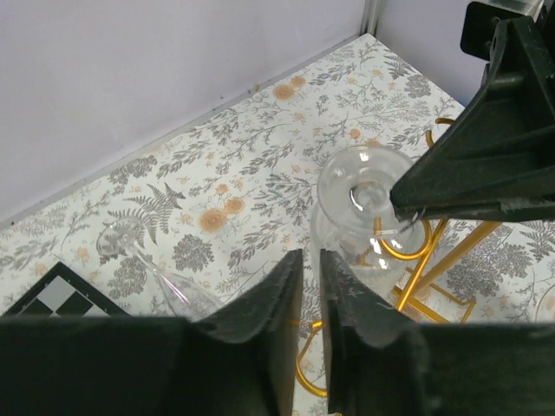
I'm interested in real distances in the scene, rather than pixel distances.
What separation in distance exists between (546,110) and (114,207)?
1.940 ft

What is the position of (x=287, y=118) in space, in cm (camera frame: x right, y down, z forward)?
(2.0, -16.4, 68.4)

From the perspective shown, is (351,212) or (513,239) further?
(513,239)

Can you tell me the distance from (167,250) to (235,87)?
0.331m

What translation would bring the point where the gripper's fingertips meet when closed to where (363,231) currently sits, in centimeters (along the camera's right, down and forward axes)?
(2.9, -0.9, 2.7)

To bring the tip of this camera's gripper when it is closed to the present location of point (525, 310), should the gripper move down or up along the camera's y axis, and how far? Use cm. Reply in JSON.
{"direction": "down", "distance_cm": 12.6}

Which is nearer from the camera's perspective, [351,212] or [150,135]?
[351,212]

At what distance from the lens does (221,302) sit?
91mm

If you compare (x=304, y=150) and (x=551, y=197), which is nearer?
(x=551, y=197)

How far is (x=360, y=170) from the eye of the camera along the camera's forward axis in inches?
7.43

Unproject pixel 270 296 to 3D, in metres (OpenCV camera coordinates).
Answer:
(-0.001, 0.022, 0.094)

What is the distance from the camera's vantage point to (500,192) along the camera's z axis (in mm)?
162

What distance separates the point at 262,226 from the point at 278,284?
1.573 feet

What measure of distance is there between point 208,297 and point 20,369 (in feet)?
1.695

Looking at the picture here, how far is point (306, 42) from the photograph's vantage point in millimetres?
736

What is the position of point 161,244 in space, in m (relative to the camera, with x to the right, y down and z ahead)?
(-0.171, 0.055, 0.576)

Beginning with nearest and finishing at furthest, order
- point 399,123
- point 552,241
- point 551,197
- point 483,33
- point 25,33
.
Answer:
1. point 551,197
2. point 483,33
3. point 25,33
4. point 552,241
5. point 399,123

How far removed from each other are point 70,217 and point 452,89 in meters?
0.712

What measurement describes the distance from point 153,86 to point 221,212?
0.735ft

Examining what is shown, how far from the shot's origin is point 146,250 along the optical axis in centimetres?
57.2

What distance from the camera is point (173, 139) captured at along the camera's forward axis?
0.672 metres

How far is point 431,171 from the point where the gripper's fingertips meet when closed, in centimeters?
7.9

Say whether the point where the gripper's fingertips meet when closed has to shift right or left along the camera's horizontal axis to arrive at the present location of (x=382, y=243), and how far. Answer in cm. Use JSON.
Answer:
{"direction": "right", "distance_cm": 3.9}

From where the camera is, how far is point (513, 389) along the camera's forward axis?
0.028 m

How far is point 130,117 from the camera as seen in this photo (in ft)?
2.034

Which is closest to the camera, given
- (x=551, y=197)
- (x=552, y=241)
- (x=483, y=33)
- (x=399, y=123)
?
(x=551, y=197)

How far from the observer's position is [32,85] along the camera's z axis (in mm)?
498
